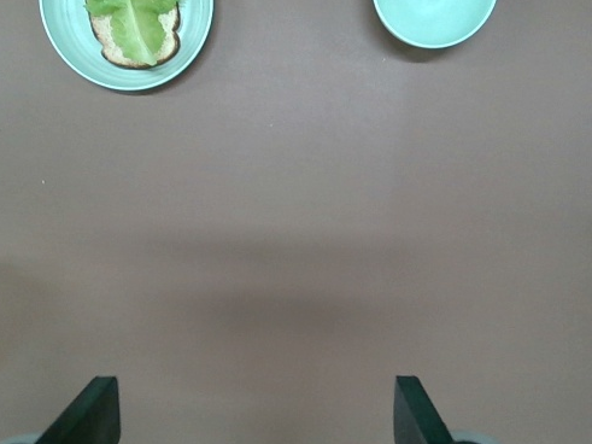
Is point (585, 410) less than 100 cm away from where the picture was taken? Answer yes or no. yes
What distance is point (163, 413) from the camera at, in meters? 0.626 m
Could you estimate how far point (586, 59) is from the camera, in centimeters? 54.8 cm
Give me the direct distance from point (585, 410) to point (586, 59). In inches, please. 17.6 in
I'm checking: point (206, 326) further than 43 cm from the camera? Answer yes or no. yes
